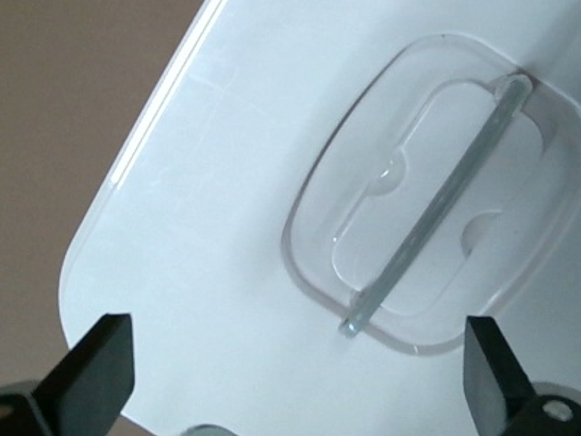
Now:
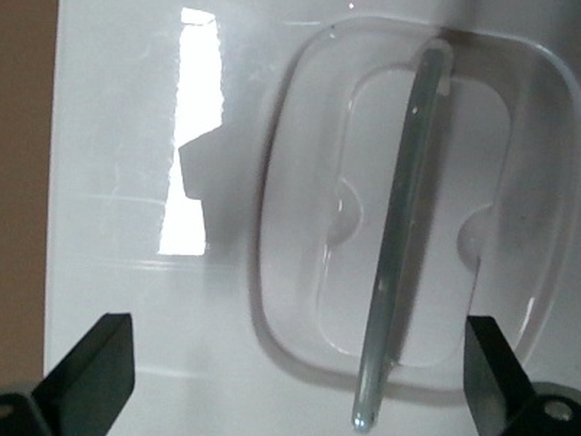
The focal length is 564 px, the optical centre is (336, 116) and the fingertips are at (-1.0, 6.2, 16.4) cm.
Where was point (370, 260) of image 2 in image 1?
[397, 218]
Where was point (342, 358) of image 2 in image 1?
[338, 285]
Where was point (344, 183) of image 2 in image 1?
[401, 151]
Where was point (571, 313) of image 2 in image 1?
[526, 312]
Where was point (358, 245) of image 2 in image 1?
[391, 202]
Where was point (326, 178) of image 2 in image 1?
[387, 143]
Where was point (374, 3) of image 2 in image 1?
[480, 31]
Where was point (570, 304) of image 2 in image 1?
[527, 305]
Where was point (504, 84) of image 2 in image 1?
[547, 129]
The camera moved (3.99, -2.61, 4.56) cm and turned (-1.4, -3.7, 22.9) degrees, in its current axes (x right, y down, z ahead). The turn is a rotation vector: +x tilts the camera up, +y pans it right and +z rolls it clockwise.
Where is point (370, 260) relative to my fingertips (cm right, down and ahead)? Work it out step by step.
Match in image 1: (397, 218)
Lens distortion: small
Without the rotation = (397, 218) rotated by (1.4, 3.7, -22.9) degrees = (466, 166)
Disparity in x = 466 − 370 = 96 px
Pixels from centre = 466 − 336 = 130 px
Depth = (focal length × move right − pixels from centre × move ahead) ÷ disparity = (564 × 3.99 − 130 × 4.56) ÷ 96 = (2250.36 − 592.8) ÷ 96 = 1657.56 ÷ 96 = 17.3 cm
Right of the camera = (x − centre x) × depth ÷ focal length = (370 − 336) × 17.3 ÷ 564 = 1.0 cm
Down from the camera = (y − centre y) × depth ÷ focal length = (260 − 116) × 17.3 ÷ 564 = 4.4 cm
From the fingertips = (right, down, depth) − fingertips = (1.0, 4.4, 17.3) − (-1.0, 6.2, 16.4) = (2.0, -1.8, 0.9) cm
Between the fingers? maybe
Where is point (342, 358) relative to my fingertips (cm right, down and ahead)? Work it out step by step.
Match in image 1: (338, 285)
Lens distortion: small
Without the rotation = (338, 285) rotated by (1.4, 3.7, -22.9) degrees = (436, 250)
Disparity in y = 250 − 358 = -108 px
Pixels from centre = 250 − 116 = 134 px
Depth = (focal length × move down − pixels from centre × move ahead) ÷ disparity = (564 × (-2.61) − 134 × 4.56) ÷ (-108) = (-1472.04 − 611.04) ÷ (-108) = -2083.08 ÷ (-108) = 19.3 cm
Right of the camera = (x − centre x) × depth ÷ focal length = (342 − 336) × 19.3 ÷ 564 = 0.2 cm
Down from the camera = (y − centre y) × depth ÷ focal length = (358 − 116) × 19.3 ÷ 564 = 8.3 cm
From the fingertips = (right, down, depth) − fingertips = (0.2, 8.3, 19.3) − (-1.0, 6.2, 16.4) = (1.2, 2.1, 2.9) cm
Between the fingers? no
